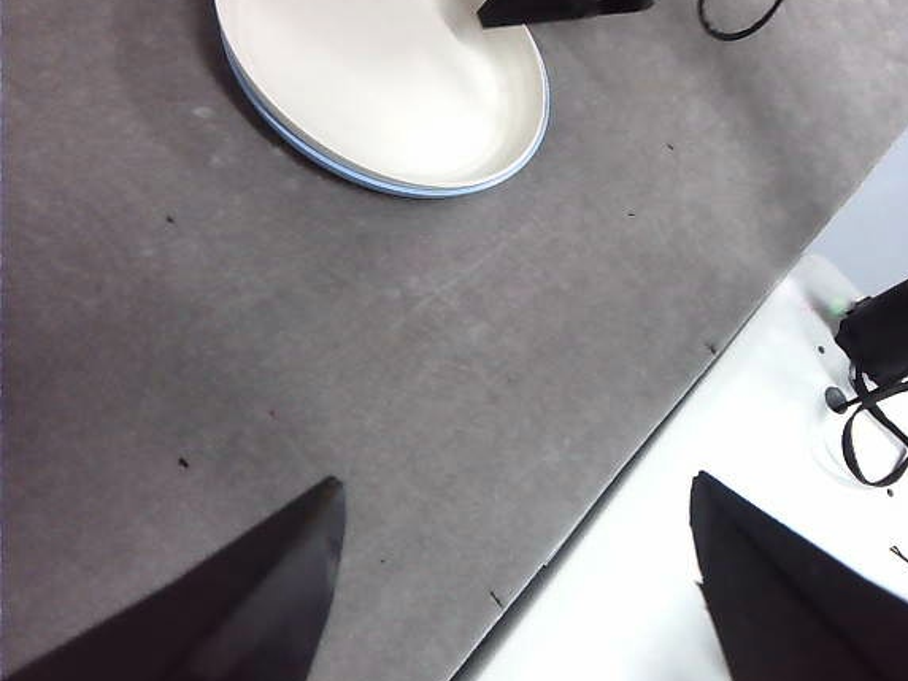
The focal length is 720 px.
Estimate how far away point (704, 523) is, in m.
0.112
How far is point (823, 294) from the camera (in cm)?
54.6
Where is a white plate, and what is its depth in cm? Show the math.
Pixel: (361, 51)
Edge pixels: (234, 68), (543, 68)
Span in pixels = 543 - 234 = 309 px
Real span ~ 19.5 cm
Depth = focal length * real span / span in pixels = 720 * 19.5 / 309 = 45.4 cm
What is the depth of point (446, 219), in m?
0.430
